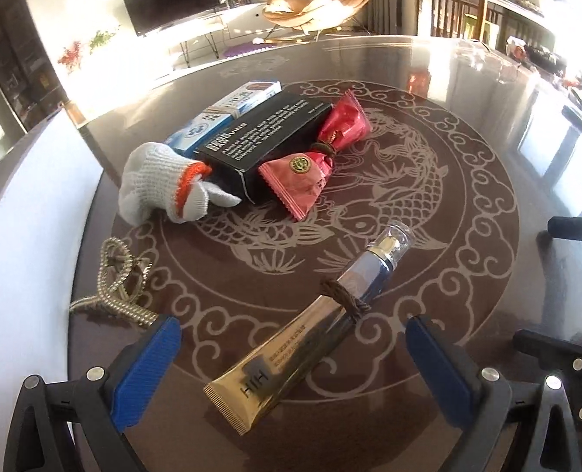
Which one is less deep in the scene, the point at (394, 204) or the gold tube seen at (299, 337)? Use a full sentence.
Looking at the point at (394, 204) and the gold tube seen at (299, 337), the camera sits closer to the gold tube seen at (299, 337).
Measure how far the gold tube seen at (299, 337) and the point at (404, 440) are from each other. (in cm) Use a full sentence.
The Euclidean distance from the gold tube seen at (299, 337) to the point at (404, 440) measures 7.7cm.
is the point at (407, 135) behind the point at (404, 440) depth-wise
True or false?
True
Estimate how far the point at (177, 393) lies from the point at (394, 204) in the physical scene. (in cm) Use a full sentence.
The direct distance between the point at (394, 204) and the point at (177, 393) works out to 18.0cm.
